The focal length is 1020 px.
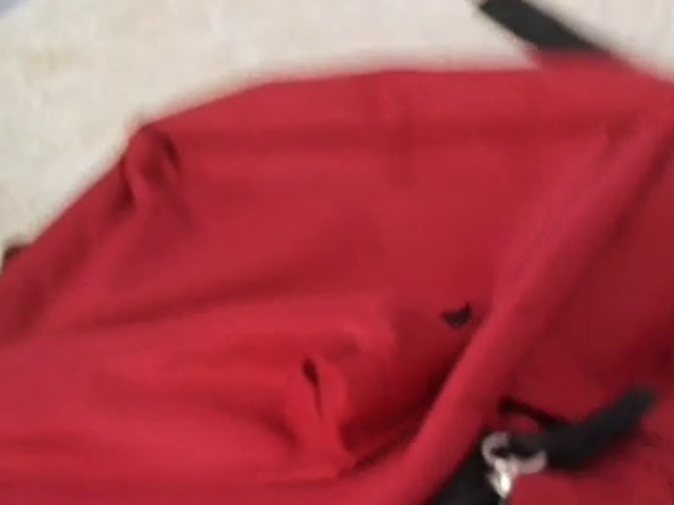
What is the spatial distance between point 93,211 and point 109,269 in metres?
0.037

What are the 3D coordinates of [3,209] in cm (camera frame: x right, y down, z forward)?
(-18.9, -2.3, 57.0)

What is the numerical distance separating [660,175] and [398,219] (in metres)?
0.114

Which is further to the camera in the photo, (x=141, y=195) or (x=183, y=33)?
(x=183, y=33)

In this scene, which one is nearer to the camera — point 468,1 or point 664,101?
point 664,101

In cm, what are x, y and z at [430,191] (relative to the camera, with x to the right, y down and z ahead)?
(3.8, -2.5, 42.0)

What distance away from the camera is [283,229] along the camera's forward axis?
0.435 meters

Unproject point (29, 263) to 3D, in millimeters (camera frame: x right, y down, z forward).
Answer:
(-139, 5, 457)

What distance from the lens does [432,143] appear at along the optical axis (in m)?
0.428

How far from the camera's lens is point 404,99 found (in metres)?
0.427

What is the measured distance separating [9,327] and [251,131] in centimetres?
13.8

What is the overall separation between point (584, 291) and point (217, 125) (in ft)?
0.694

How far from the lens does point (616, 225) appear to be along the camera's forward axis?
13.09 inches

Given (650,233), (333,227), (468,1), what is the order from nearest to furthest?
(650,233)
(333,227)
(468,1)

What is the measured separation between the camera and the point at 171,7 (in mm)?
630

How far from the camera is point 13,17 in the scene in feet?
2.282

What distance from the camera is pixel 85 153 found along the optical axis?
1.880 ft

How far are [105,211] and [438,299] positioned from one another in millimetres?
171

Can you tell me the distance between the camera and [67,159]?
575 millimetres

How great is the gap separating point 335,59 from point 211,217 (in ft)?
0.444

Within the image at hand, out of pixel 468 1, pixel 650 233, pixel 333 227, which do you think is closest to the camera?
pixel 650 233

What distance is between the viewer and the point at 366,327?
33.5 cm
